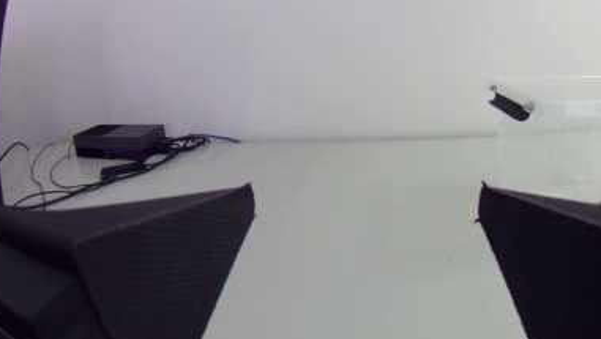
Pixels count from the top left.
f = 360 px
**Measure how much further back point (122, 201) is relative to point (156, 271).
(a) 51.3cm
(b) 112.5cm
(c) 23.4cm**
(a) 51.3cm

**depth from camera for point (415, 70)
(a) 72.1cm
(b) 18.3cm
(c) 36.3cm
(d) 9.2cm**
(a) 72.1cm

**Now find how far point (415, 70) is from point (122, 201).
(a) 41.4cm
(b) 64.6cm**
(b) 64.6cm

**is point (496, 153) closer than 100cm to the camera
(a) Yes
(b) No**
(a) Yes

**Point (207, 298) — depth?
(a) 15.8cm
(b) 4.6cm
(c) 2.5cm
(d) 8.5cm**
(d) 8.5cm

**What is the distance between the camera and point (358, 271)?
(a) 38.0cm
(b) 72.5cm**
(a) 38.0cm

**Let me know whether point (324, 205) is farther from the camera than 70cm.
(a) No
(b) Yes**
(a) No

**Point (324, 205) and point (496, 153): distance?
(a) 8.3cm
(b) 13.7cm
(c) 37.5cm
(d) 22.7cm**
(c) 37.5cm

